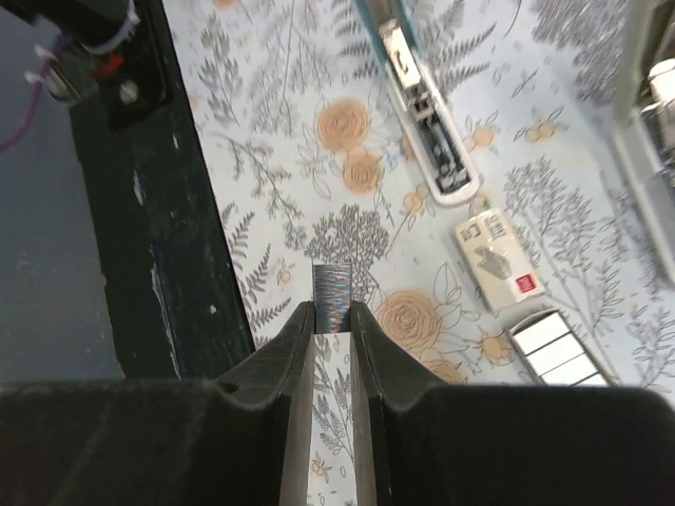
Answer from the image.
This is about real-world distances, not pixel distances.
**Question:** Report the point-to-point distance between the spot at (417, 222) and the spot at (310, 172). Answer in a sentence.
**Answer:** My estimate is 3.4in.

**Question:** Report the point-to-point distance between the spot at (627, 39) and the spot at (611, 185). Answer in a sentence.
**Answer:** They're about 3.1in apart.

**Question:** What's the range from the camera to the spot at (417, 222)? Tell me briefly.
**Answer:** Around 10.6in.

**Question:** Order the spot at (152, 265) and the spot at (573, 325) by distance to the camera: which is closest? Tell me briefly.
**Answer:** Looks like the spot at (573, 325).

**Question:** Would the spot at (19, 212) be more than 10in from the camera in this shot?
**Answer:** Yes

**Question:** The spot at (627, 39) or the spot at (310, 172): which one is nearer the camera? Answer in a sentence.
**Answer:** I'd say the spot at (627, 39).

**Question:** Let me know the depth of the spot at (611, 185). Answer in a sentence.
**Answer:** I'd estimate 9.3in.

